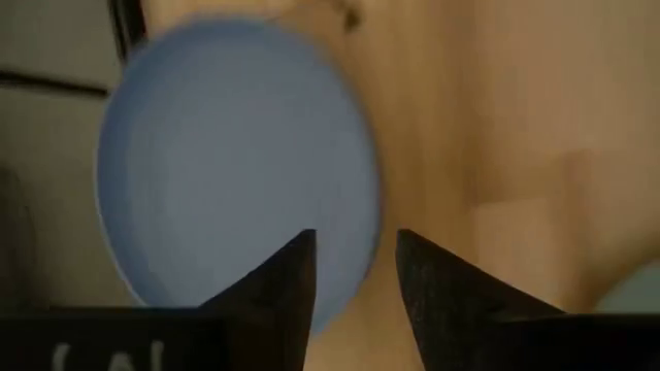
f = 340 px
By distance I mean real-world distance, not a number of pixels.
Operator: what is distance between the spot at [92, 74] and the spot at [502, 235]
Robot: about 357 mm
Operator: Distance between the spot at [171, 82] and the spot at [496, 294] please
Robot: about 226 mm
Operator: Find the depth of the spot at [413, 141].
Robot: about 217 mm
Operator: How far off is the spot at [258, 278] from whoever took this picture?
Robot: about 70 mm
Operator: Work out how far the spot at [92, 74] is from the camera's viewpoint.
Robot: about 296 mm
